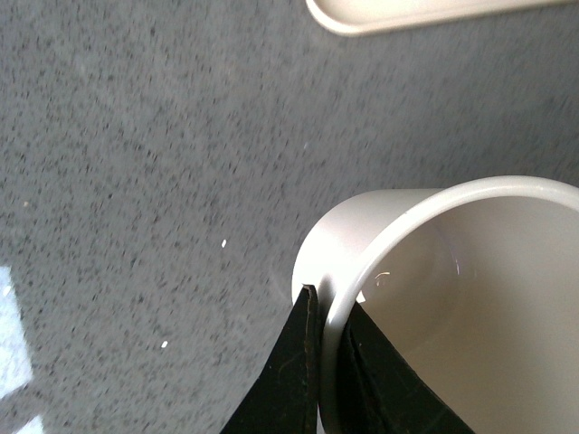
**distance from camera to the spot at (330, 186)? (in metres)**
Maybe 0.253 m.

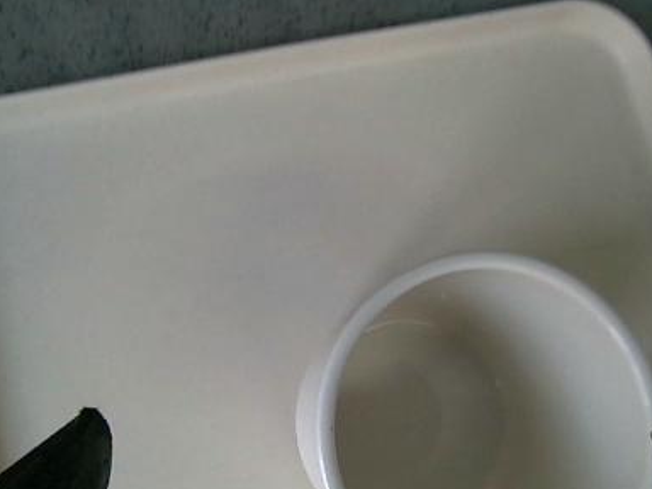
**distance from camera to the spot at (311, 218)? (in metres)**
Maybe 0.267 m.

